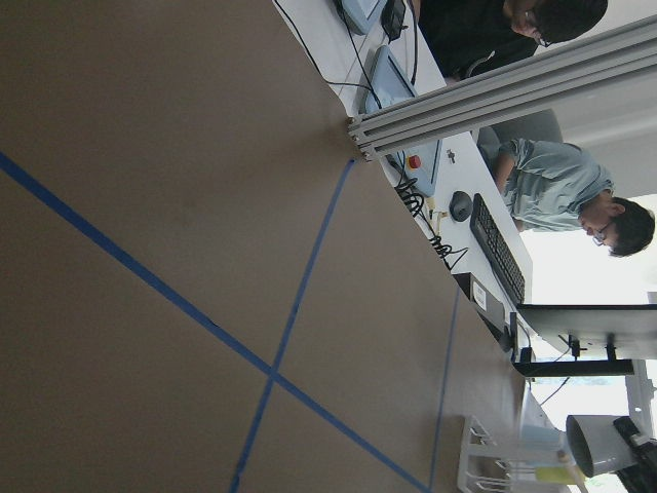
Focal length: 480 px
How distant is point (161, 272) from point (447, 156) (cm)? Leave out the unit.
103.3
how far away is point (277, 181) from the camera in this shot
Give it in cm. Leave out the unit.
57.1
Tell me how far into the scene point (293, 460) sits, measured from the camera. Give it in cm. Leave out the unit.
52.2
Check which of point (161, 272) and point (499, 268) is farther from the camera.
point (499, 268)
Which is nearer to us in this shot, point (170, 142) or point (447, 156)?
point (170, 142)
Checking: how far is point (394, 352) from my camera right now (cm)? Leave out the unit.
73.0
How far is point (499, 268) away from point (394, 352) (cm)? Leave out the unit.
86.1
